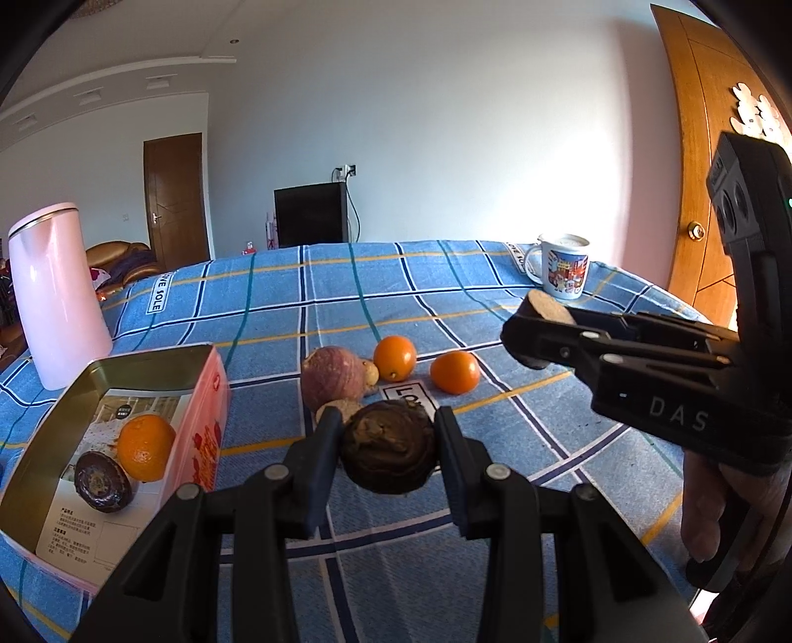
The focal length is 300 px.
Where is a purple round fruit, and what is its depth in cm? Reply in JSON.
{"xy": [328, 378], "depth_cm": 18.4}
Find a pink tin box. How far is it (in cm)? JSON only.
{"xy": [198, 431], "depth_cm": 14.4}
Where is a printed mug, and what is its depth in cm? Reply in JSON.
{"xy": [562, 269], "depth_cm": 41.7}
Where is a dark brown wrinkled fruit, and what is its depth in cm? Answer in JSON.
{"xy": [386, 452], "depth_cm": 9.8}
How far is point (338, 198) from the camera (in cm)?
151.9
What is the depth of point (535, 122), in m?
0.893
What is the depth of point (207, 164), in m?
3.172
